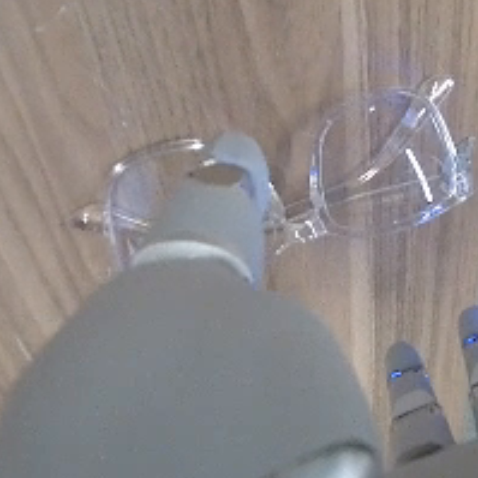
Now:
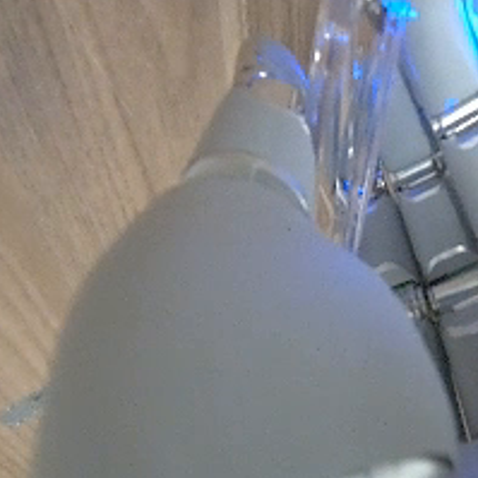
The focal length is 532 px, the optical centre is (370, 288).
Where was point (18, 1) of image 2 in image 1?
[173, 114]
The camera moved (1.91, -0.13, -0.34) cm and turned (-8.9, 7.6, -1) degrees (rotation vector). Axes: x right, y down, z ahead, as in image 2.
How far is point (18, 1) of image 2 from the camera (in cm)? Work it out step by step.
In image 1: (173, 114)
Lens distortion: small, but non-square pixels can throw off triangulation
Depth ≈ 15.9 cm
